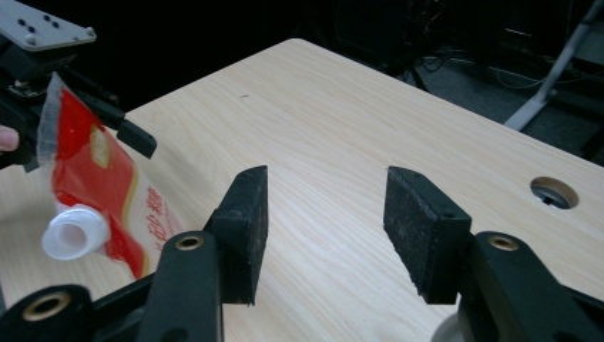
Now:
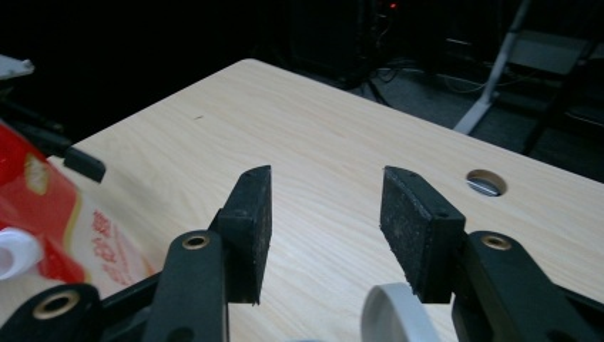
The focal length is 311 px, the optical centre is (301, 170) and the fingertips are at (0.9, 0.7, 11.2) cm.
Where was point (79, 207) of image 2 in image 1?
[135, 182]
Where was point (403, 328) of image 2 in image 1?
out of view
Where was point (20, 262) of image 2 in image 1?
[91, 241]
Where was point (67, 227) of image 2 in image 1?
[125, 203]
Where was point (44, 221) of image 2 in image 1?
[107, 196]
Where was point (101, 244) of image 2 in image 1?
[154, 221]
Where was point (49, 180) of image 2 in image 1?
[110, 153]
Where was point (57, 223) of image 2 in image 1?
[117, 198]
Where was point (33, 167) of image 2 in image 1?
[97, 139]
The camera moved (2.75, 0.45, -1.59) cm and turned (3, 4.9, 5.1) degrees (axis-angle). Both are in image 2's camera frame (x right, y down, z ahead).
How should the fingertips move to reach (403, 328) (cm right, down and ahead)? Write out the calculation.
In image 1: out of view, so can't triangulate
Estimated depth ≈ 12.0 cm
Right of the camera = (x - centre x) × depth / focal length = (403 - 301) × 12.0 / 311 = 3.9 cm
Down from the camera = (y - centre y) × depth / focal length = (328 - 170) × 12.0 / 311 = 6.1 cm
Offset = (right, down, depth) - fingertips = (3.9, 6.1, 12.0) - (0.9, 0.7, 11.2) = (3.0, 5.4, 0.8) cm
If I closed now, would that point be between the fingertips? no
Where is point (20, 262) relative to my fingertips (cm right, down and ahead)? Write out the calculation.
In image 1: (91, 241)
Lens distortion: small
Without the rotation = (91, 241) rotated by (-3, -4.9, -5.1) degrees = (55, 285)
Parallax in x = 55 - 20 = 35 px
Pixels from centre = 55 - 301 = -246 px
Depth = (focal length × move right - pixels from centre × move ahead) / parallax = (311 × 2.75 - (-246) × (-1.59)) / 35 = (855.25 - 391.14) / 35 = 464.11 / 35 = 13.3 cm
Right of the camera = (x - centre x) × depth / focal length = (20 - 301) × 13.3 / 311 = -12.0 cm
Down from the camera = (y - centre y) × depth / focal length = (262 - 170) × 13.3 / 311 = 3.9 cm
Offset = (right, down, depth) - fingertips = (-12.0, 3.9, 13.3) - (0.9, 0.7, 11.2) = (-12.9, 3.2, 2.1) cm
If I closed now, would that point be between the fingertips? no
